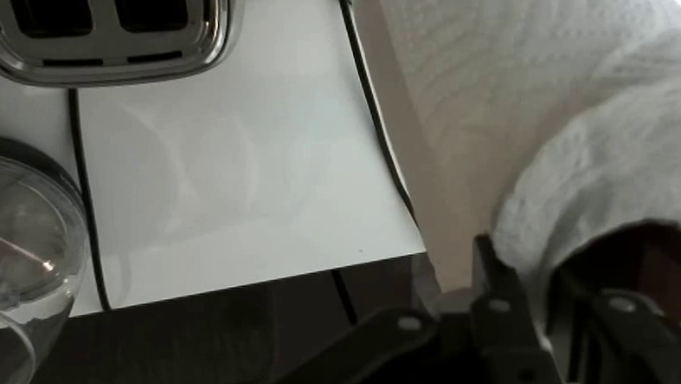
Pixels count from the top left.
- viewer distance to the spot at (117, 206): 0.63 metres
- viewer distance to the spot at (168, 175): 0.63 metres
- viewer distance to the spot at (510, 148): 0.15 metres
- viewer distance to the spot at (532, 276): 0.15 metres
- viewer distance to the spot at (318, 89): 0.62 metres
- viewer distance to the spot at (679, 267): 0.15 metres
